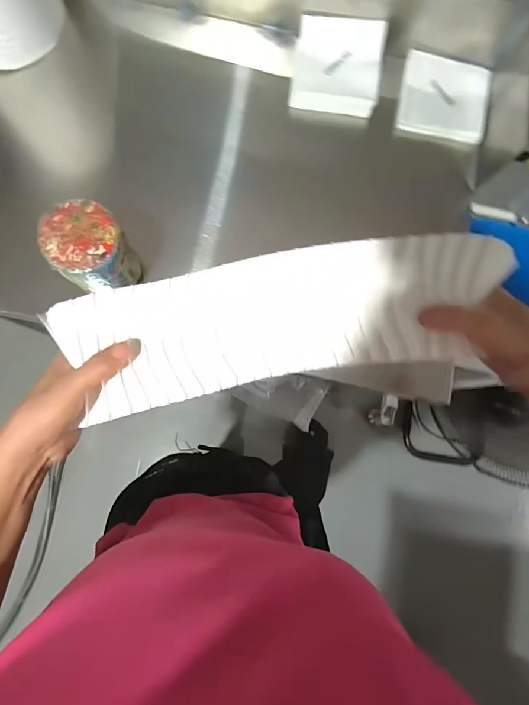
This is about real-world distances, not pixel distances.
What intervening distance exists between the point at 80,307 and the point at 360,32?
1.781 feet

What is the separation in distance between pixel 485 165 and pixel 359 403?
964 millimetres

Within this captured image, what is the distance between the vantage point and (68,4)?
0.565 m

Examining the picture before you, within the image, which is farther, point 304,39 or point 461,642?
point 461,642

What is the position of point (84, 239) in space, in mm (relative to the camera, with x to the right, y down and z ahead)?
(-193, -121, 395)

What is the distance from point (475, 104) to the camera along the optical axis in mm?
538

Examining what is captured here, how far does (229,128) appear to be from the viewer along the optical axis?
3.970 feet

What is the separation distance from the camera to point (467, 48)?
52.9 cm

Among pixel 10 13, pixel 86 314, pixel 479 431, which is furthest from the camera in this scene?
pixel 479 431

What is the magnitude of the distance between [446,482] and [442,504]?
7.1cm

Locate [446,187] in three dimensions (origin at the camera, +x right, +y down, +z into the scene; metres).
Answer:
(0.282, -0.257, 0.574)

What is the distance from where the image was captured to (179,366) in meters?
0.334

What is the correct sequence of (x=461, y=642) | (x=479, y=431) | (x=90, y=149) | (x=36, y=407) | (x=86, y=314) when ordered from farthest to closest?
1. (x=479, y=431)
2. (x=461, y=642)
3. (x=90, y=149)
4. (x=86, y=314)
5. (x=36, y=407)

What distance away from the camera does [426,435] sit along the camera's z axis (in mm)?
1284

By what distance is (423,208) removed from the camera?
604 millimetres

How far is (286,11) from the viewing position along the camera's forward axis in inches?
21.98

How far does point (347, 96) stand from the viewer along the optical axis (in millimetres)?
529

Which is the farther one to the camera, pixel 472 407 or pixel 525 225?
pixel 472 407

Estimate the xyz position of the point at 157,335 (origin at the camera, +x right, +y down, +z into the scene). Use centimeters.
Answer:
(-9.6, -1.6, 33.3)

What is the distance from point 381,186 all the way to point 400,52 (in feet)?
0.609

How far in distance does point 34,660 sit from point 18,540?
0.164 m

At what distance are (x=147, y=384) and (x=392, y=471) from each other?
1.227 m

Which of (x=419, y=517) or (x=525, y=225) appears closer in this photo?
(x=525, y=225)
